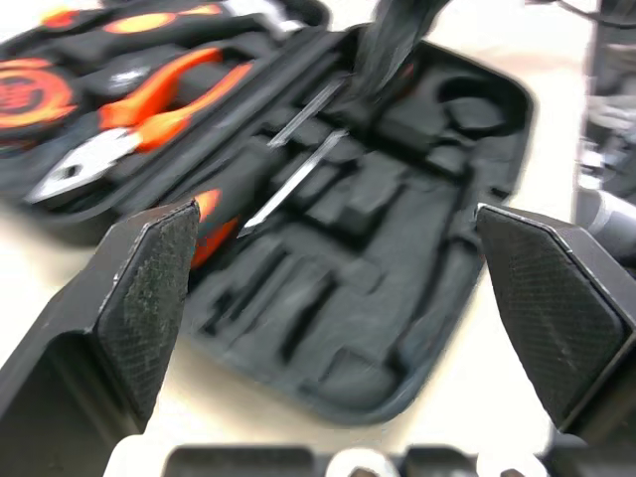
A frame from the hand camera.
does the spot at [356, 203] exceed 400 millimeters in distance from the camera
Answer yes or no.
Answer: No
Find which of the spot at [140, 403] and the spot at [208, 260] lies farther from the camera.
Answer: The spot at [208, 260]
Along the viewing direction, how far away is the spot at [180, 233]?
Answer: 88 millimeters
